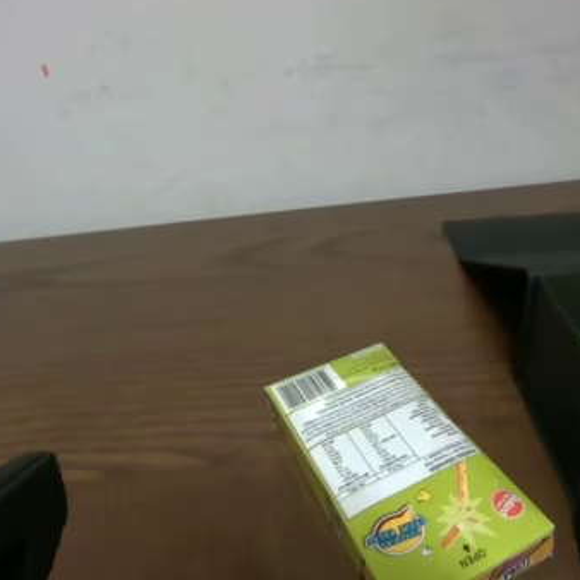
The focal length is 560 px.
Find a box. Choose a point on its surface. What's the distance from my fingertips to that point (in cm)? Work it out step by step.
Where the fingertips would meet: pixel (311, 483), depth ≈ 9.5 cm
Box: pixel (441, 527), depth ≈ 24.1 cm
Forward = object depth - fingertip depth = 24.1 - 9.5 = 14.6 cm
Right of the fingertips ≈ 5.5 cm
Down from the fingertips ≈ 7.1 cm
Total distance = √(forward² + right² + down²) = √(14.6² + 5.5² + 7.1²) = 17.1 cm
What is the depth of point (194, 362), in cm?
39.9
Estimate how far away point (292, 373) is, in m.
0.38
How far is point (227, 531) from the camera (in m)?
0.28
